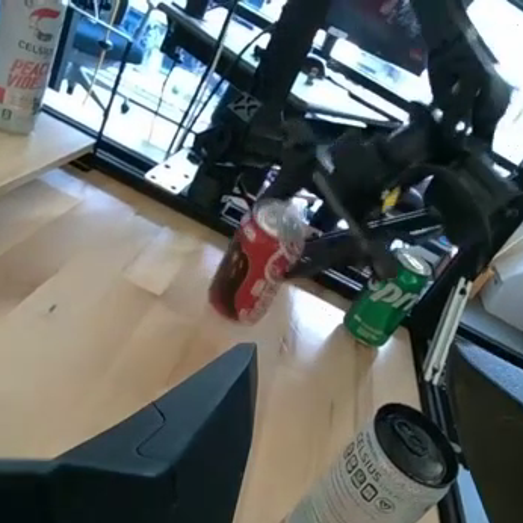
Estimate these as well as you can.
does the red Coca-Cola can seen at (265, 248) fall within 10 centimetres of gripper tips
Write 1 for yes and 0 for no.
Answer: 0
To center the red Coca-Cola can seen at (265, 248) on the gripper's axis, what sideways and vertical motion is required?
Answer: 5.0 centimetres to the left, then 7.9 centimetres down
